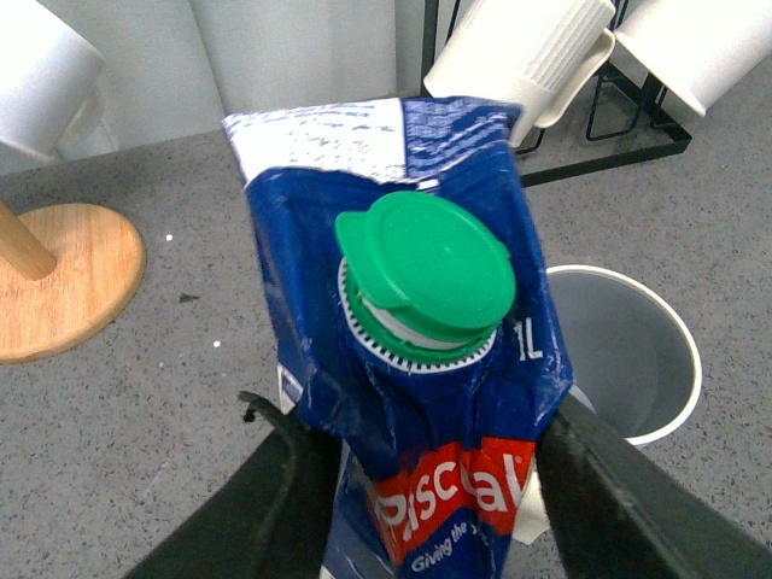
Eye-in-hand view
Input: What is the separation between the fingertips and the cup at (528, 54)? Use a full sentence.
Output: The separation between the fingertips and the cup at (528, 54) measures 0.255 metres.
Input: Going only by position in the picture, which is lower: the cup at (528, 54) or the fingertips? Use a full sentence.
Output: In the picture, the fingertips appear lower than the cup at (528, 54).
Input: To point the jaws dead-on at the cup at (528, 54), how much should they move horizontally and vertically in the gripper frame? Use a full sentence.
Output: In the gripper's own frame, pointing the fingers straight at the cup at (528, 54) calls for a shift of 0.076 metres to the right and 0.050 metres up.
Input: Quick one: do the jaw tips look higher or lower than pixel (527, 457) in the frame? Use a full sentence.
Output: In the frame, the jaw tips appear higher than pixel (527, 457).
